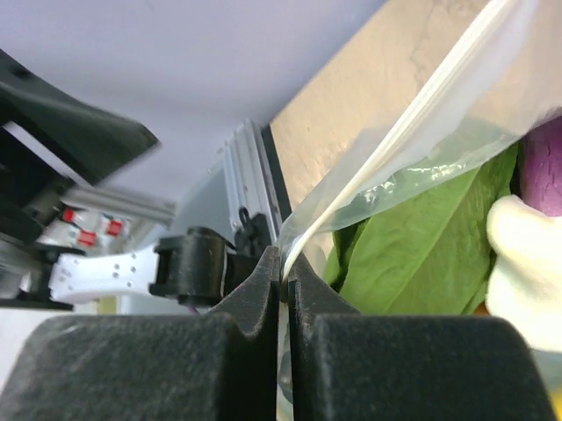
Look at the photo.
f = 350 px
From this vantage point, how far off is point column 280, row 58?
52.4 cm
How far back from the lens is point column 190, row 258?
37.2 cm
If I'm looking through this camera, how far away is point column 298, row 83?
56.5 cm
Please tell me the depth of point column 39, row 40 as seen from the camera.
43.3 cm
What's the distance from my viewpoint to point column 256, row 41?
49.6 cm
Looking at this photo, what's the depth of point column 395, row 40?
41.6 cm
